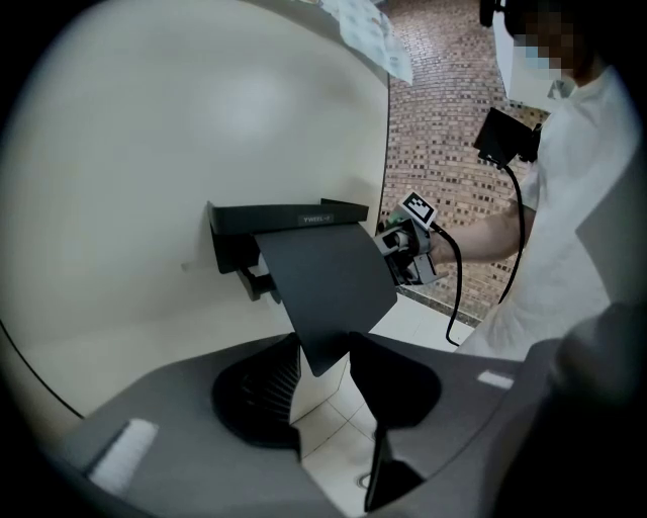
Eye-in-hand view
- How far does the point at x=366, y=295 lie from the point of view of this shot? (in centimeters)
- Approximately 12.6 cm.
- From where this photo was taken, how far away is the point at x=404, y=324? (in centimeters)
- Depth: 122.9 cm.
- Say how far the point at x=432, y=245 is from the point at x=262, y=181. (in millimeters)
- Close to 308 mm.
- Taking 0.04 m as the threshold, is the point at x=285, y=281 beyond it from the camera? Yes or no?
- Yes.
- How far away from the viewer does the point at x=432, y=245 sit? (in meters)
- The point at x=432, y=245 sits about 0.251 m away.
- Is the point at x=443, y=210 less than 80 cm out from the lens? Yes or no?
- No.
